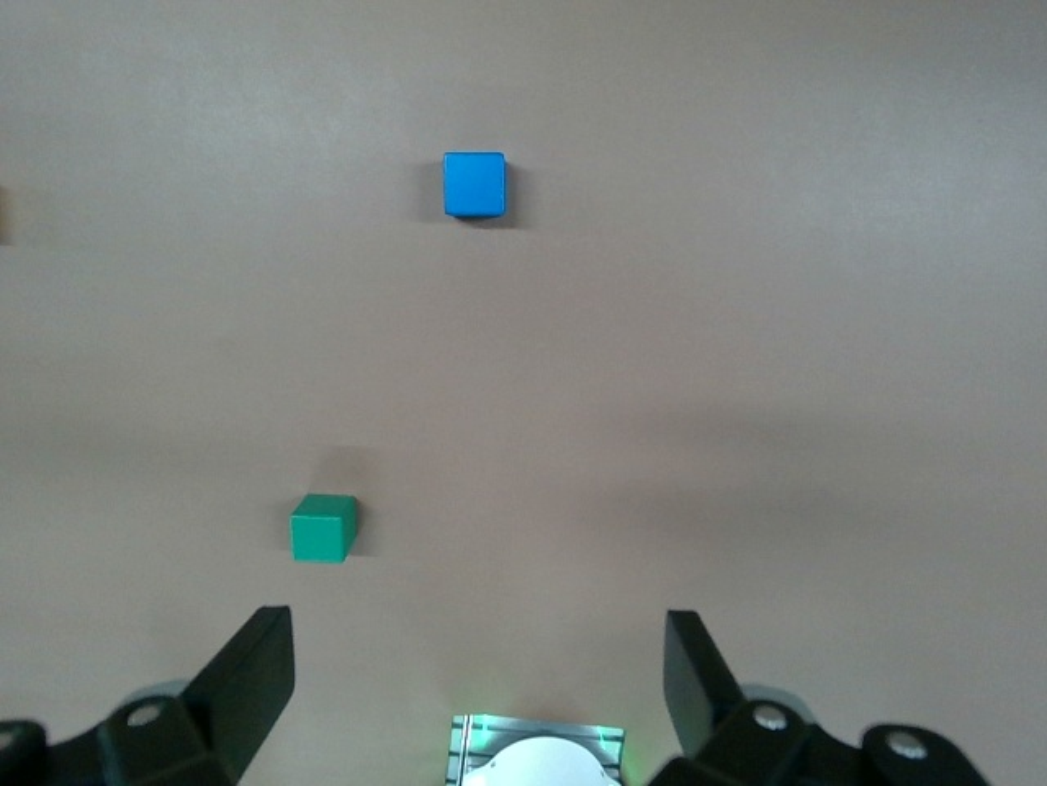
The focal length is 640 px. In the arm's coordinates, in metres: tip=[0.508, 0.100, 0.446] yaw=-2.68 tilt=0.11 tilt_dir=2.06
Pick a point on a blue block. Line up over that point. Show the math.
Blue block: at (475, 176)
Spot straight below the gripper: (509, 352)
Error right in the image ≈ -0.024 m
Error up in the image ≈ 0.155 m
Image right, in the arm's axes = (cos(yaw), sin(yaw)) = (cos(-2.68), sin(-2.68)) = (-0.895, -0.445)
Image up, in the arm's axes = (-sin(yaw), cos(yaw)) = (0.445, -0.895)
Move = error right × image right + error up × image up = -0.024 × (-0.895, -0.445) + 0.155 × (0.445, -0.895) = (0.090, -0.128) m
New position = tip + move = (0.508, 0.100) + (0.090, -0.128) = (0.598, -0.028) m
Length of the move = √(0.090² + (-0.128)²) = 0.156 m
Lined up before the move (within 0.02 m)? 0.156 ≥ 0.02, so no
